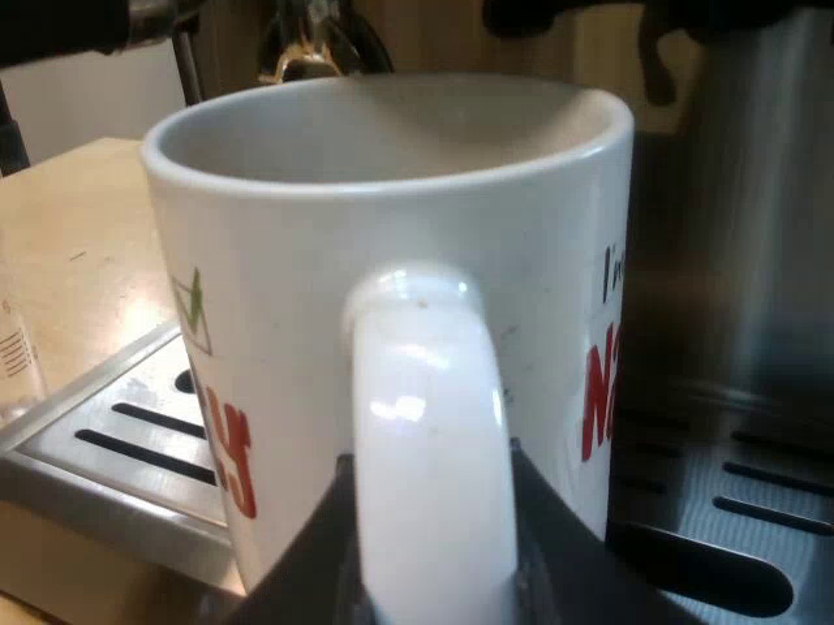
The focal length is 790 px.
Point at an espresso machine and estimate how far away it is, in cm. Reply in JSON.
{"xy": [722, 507], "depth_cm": 21.4}
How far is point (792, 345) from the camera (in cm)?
23.9
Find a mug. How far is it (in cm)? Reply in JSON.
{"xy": [395, 248], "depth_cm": 11.5}
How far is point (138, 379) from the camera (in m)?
0.283
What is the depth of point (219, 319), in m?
0.125
